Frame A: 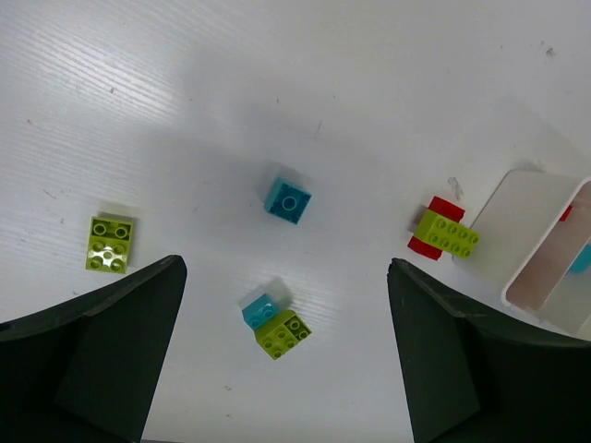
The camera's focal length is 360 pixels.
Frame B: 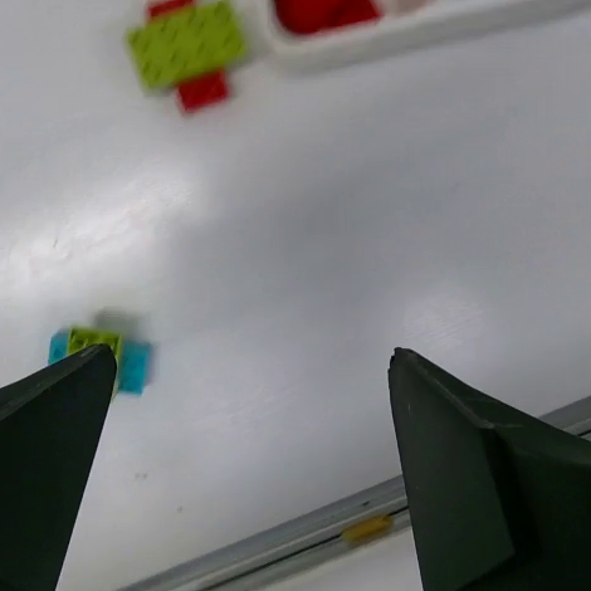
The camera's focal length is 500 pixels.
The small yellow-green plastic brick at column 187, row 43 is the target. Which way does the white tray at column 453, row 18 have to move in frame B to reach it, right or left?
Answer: left
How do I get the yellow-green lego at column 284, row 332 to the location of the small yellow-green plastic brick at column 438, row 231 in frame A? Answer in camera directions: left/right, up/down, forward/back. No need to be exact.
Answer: right by 15 cm, up by 10 cm, forward by 1 cm
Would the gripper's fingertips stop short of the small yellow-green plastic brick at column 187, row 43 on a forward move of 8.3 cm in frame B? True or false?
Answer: true
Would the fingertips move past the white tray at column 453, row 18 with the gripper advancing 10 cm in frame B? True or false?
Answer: false
